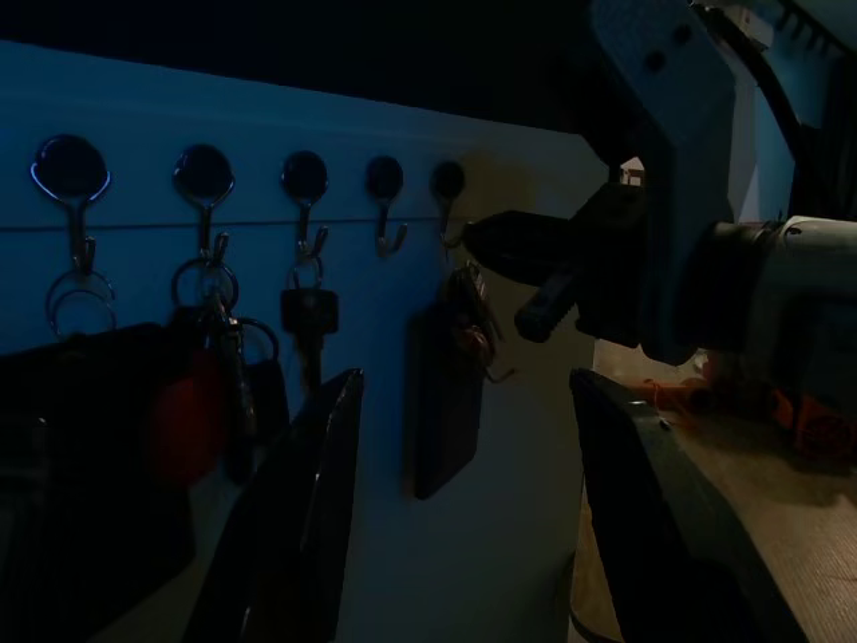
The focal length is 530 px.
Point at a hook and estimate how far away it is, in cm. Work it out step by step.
Location: (304, 173)
Opposite edges: (303, 152), (306, 257)
Apparent span = √((306 - 303)² + (257 - 152)²) = 105 px
True span ≈ 4.2 cm
Depth = focal length × true span / apparent span = 530 × 4.2 / 105 = 21.2 cm
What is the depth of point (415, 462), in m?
0.28
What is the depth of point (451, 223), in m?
0.28
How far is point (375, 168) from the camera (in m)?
0.23
